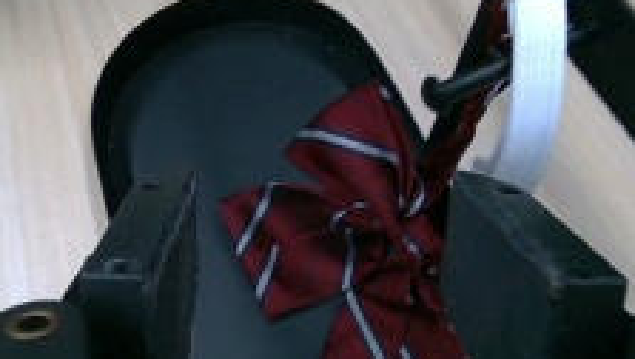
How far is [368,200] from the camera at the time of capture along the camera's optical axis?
257 millimetres

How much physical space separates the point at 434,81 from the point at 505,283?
0.062m

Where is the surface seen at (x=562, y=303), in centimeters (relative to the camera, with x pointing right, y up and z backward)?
(2.7, -1.4, -7.2)

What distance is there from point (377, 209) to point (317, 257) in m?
0.054

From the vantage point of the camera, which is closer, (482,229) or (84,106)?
(482,229)

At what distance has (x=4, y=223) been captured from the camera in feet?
1.001

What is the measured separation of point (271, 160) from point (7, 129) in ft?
0.489

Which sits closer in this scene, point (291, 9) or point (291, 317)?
point (291, 317)

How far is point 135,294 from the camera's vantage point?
68 millimetres

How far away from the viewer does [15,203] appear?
0.310 meters

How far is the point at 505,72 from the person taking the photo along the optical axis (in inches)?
5.40

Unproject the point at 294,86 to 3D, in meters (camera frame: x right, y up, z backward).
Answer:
(-0.014, 0.053, -0.351)

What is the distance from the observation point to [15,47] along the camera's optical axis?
1.169ft

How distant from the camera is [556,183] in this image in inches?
13.29

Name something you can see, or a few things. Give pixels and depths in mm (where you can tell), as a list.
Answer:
- dark red bow tie (357,257)
- black oval tray (129,69): 340 mm

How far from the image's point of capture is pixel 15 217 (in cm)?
30.7

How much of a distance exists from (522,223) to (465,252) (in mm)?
12
